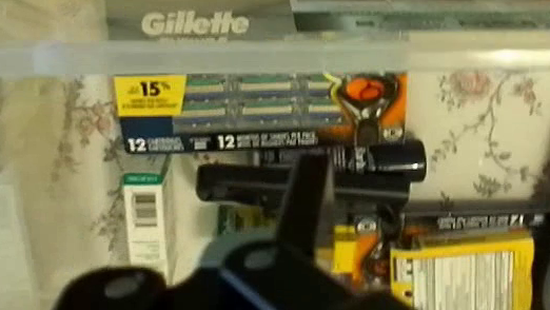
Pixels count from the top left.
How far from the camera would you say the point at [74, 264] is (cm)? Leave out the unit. 62.4
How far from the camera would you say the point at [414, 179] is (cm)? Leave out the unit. 57.4
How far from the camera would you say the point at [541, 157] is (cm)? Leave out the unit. 59.0
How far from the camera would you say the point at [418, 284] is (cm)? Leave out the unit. 59.2
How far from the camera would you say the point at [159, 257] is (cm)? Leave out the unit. 57.7
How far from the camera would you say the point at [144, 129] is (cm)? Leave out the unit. 55.9
